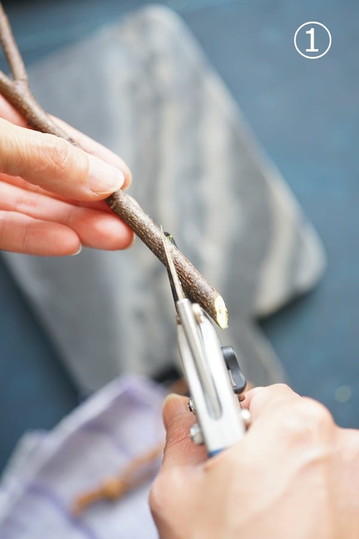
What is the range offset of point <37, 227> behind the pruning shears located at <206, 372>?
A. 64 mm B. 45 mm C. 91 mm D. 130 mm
D.
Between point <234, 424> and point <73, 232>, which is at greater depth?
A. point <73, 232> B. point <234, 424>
A.
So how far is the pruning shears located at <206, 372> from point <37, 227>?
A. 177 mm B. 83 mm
A.
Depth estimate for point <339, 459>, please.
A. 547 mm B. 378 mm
B.
